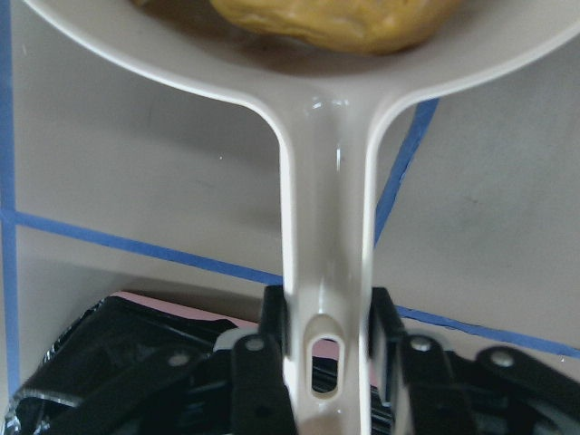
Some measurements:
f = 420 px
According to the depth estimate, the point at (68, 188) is 26.0 cm from the camera.
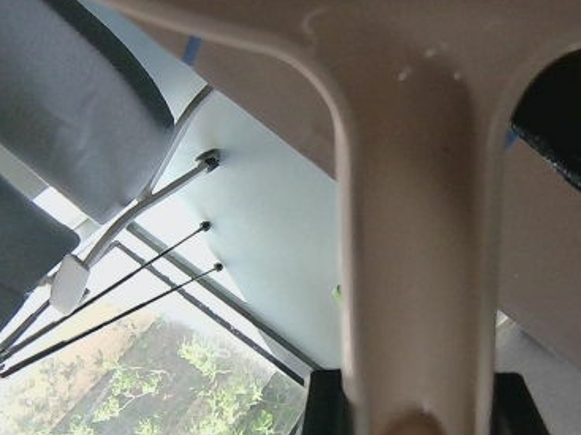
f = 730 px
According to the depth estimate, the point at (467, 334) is 13.8 cm from the camera.
